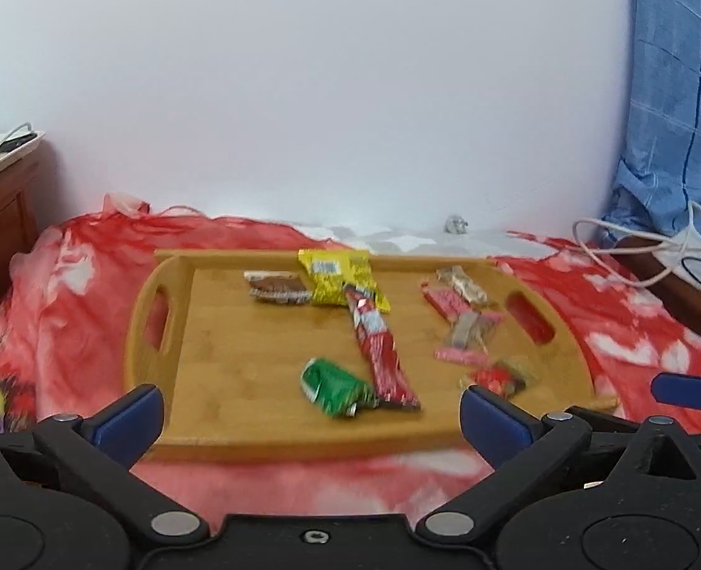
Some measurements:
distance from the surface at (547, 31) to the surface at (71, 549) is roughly 0.80 meters
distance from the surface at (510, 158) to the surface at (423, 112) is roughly 0.17 meters
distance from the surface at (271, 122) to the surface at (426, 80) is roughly 0.23 meters
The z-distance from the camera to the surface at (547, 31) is 0.62 meters.
